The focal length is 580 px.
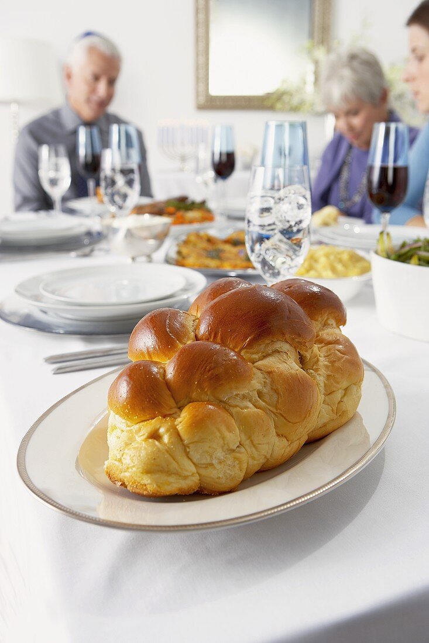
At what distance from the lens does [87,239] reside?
1498 mm

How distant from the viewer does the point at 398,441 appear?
0.57 metres

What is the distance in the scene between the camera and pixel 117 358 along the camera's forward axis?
77 centimetres

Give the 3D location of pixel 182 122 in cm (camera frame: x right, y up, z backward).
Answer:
(-28, 173, -504)

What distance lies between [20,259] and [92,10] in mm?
3963

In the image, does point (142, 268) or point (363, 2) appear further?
point (363, 2)

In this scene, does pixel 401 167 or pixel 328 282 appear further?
pixel 401 167

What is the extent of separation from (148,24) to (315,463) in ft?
16.4

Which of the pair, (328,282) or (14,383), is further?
(328,282)

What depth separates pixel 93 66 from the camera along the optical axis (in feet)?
10.2

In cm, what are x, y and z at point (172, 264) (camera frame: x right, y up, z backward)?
(-9, 12, -121)

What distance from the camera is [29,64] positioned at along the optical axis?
3986 mm

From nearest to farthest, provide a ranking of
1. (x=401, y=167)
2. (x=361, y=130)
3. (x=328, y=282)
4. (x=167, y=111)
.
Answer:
(x=328, y=282), (x=401, y=167), (x=361, y=130), (x=167, y=111)

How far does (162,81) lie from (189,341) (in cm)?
484

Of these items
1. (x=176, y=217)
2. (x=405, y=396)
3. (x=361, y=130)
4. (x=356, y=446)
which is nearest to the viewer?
(x=356, y=446)

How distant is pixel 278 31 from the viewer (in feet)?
16.2

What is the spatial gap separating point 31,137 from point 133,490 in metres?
3.02

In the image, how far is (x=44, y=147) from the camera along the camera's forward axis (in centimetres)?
183

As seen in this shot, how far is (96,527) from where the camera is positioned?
0.44 m

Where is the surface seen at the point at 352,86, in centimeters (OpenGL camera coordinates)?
(63, 108, -265)

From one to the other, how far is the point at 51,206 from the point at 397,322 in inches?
90.7

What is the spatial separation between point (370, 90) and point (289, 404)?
256 centimetres

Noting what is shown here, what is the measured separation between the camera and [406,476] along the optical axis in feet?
1.68
